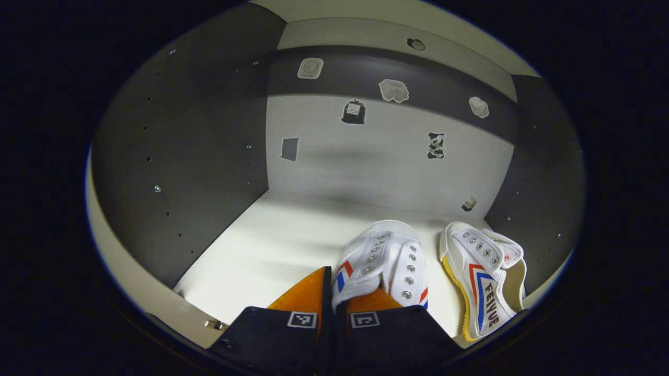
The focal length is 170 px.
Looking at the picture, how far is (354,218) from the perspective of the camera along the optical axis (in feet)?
0.855

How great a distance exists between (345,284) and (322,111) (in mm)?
247

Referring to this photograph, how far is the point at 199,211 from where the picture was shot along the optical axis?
0.470 ft

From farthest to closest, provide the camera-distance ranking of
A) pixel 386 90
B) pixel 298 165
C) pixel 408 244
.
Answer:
1. pixel 298 165
2. pixel 386 90
3. pixel 408 244

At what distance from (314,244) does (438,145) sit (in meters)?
0.252

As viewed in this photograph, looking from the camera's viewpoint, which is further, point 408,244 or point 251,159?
point 251,159

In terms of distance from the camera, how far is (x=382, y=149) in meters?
0.246

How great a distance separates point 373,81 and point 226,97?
200mm

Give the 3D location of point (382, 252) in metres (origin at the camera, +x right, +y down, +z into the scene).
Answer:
(0.041, 0.058, 0.125)

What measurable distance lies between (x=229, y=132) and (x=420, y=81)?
281 millimetres

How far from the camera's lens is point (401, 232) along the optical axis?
0.516 ft

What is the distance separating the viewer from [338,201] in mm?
305

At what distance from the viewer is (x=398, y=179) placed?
0.886ft

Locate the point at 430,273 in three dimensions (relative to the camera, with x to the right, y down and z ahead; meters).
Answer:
(0.115, 0.113, 0.152)

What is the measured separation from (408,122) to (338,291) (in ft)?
0.829

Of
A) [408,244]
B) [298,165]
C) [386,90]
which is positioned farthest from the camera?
[298,165]

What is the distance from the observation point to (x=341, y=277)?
107 millimetres

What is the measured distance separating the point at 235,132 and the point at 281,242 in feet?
0.570

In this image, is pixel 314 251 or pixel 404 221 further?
pixel 404 221

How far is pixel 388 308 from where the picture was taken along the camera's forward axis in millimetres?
67

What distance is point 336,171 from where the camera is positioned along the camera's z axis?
11.04 inches

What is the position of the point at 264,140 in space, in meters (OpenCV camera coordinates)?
(-0.119, -0.098, 0.260)
